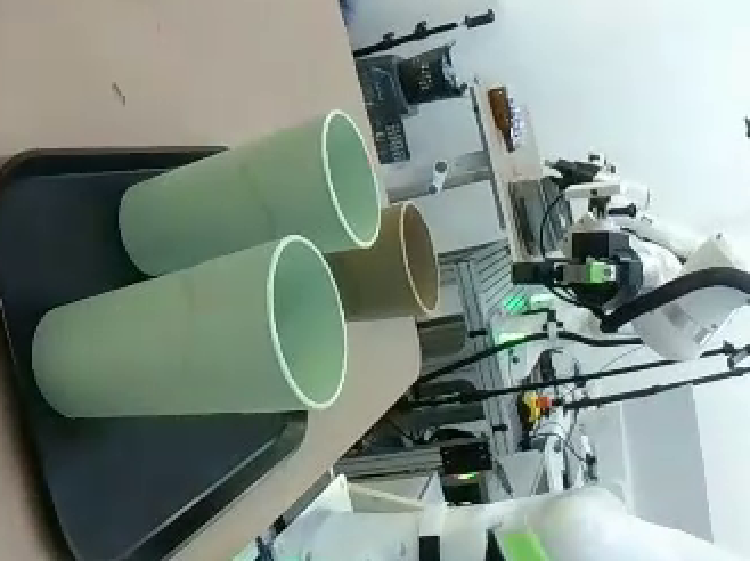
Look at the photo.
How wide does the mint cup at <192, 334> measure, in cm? Somewhere near 7.4 centimetres.
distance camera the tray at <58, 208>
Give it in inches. The depth is 18.6 inches.
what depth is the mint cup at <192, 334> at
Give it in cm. Around 38.7 centimetres.
